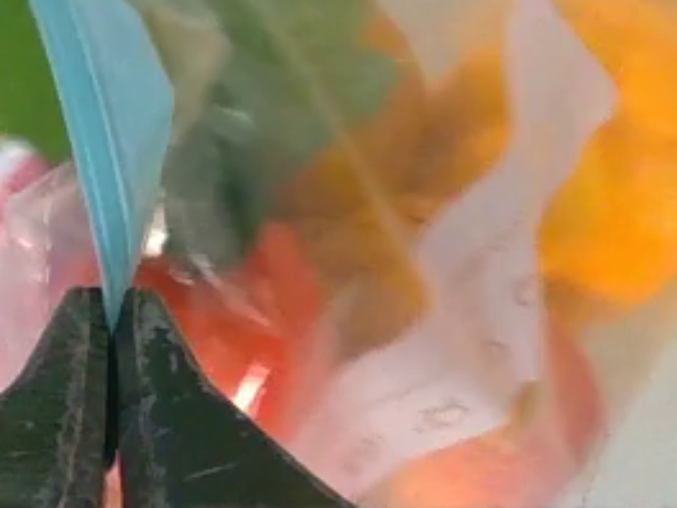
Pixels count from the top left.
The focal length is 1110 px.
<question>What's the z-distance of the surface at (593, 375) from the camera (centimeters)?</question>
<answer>33.2 cm</answer>
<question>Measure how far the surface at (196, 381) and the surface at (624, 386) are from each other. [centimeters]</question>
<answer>24.2 cm</answer>
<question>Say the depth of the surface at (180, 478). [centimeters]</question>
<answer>8.5 cm</answer>
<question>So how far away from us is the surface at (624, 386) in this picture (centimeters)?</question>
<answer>33.0 cm</answer>
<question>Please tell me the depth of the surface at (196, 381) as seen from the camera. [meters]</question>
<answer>0.107 m</answer>
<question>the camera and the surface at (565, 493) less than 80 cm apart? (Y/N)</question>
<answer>Y</answer>
